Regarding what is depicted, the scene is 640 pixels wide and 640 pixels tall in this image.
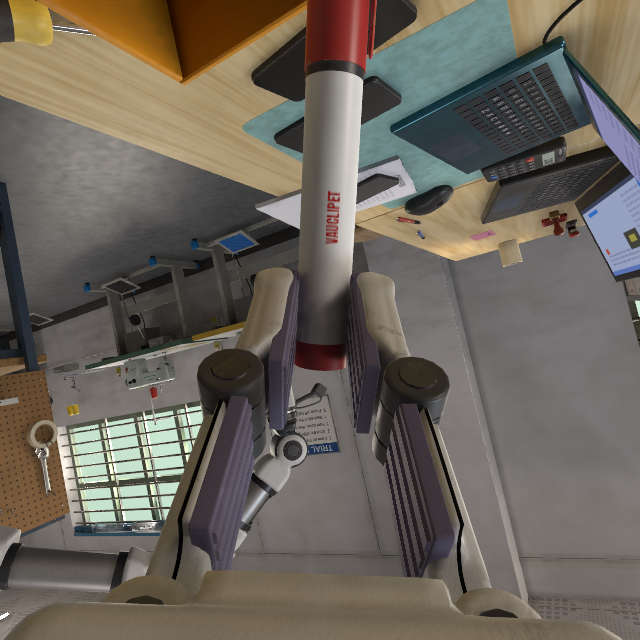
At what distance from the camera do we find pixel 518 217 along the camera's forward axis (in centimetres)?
144.8

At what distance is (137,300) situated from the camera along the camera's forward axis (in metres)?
4.594

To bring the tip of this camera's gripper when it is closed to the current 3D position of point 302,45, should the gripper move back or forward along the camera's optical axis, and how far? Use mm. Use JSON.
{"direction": "forward", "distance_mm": 269}

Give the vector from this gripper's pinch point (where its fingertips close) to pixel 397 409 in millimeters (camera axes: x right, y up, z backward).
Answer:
(16, -17, 36)

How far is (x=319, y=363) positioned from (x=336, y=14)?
0.098 m

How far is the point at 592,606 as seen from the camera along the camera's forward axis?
2792mm

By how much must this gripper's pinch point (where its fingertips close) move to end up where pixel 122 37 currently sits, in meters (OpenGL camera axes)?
(-0.085, 0.124, -0.060)

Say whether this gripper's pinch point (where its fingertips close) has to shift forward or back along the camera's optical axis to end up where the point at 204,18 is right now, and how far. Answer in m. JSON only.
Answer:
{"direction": "forward", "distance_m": 0.084}

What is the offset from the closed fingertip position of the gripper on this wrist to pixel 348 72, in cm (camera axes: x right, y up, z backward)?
(0.7, 7.2, 0.9)

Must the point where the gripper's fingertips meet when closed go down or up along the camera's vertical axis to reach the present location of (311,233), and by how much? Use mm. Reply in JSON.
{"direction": "up", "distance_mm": 29}

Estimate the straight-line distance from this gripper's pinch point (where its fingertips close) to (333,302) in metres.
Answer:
0.009

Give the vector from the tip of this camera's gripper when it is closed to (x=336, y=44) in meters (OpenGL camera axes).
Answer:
(0.004, 0.079, 0.011)

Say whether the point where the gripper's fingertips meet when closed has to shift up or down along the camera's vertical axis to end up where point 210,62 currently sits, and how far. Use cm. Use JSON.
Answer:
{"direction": "up", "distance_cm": 12.7}

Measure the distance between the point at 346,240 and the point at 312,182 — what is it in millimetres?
19

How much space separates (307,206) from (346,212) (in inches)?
0.46

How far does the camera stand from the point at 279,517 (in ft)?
12.838

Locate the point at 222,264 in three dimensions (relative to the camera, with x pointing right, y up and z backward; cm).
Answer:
(-78.7, 44.8, -369.5)

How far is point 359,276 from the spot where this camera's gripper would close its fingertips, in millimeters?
20

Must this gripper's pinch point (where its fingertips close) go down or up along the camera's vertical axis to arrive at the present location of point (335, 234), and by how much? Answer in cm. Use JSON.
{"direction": "up", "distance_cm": 2.8}

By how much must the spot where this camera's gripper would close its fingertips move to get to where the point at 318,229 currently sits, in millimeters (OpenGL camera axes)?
(-1, 30, 2)
